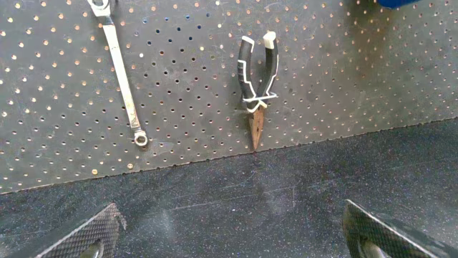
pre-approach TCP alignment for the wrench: Left 0.14 m; up 0.08 m
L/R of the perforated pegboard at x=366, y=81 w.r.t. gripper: Right
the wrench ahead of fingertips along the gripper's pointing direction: 0.20 m
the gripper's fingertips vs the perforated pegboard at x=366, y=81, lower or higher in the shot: Lower
